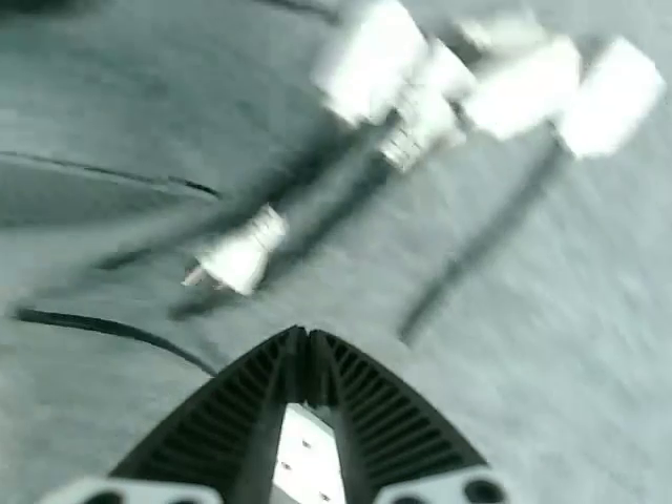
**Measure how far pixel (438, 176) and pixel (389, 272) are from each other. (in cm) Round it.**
5 cm

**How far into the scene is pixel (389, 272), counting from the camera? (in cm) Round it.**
23 cm

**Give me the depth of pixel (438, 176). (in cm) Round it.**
23 cm

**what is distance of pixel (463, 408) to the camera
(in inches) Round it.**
9 in

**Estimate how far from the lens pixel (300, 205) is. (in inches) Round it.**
9 in

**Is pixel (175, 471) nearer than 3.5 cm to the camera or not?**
no

